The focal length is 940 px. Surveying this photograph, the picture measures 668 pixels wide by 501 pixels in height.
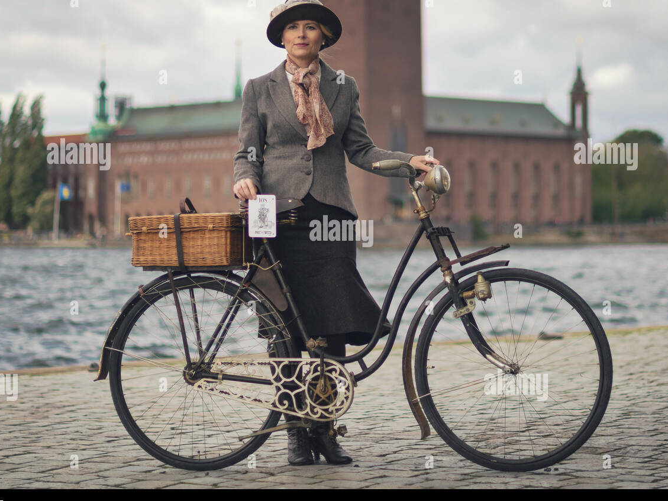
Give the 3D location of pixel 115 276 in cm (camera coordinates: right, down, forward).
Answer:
(-807, 96, 3481)

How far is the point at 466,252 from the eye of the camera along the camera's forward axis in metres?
61.5

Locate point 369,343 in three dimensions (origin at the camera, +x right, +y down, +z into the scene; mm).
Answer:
(132, 348, 3506)

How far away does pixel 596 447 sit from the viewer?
3805mm

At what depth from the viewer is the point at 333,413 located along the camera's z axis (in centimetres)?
347

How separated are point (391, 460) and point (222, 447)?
2.35ft

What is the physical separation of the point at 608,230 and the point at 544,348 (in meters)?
70.8

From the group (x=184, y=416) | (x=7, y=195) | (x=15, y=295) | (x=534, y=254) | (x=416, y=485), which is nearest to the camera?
(x=416, y=485)

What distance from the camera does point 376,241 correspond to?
225ft

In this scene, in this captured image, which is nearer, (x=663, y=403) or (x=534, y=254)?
(x=663, y=403)

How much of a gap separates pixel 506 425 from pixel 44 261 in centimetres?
4609

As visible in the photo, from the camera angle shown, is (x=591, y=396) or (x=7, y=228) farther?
(x=7, y=228)

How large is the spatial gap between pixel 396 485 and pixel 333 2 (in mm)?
66793

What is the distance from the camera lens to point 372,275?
35639 millimetres

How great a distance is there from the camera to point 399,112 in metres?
68.6

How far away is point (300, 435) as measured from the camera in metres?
3.68

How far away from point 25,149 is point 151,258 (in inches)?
3102

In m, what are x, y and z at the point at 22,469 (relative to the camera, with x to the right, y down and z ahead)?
(-1.17, 0.82, 3.54)

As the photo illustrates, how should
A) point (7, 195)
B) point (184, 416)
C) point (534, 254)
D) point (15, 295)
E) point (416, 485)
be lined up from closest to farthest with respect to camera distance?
point (416, 485)
point (184, 416)
point (15, 295)
point (534, 254)
point (7, 195)

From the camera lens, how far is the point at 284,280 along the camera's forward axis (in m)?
3.57

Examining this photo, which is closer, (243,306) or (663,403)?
(243,306)

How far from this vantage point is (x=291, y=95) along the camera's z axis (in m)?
3.66
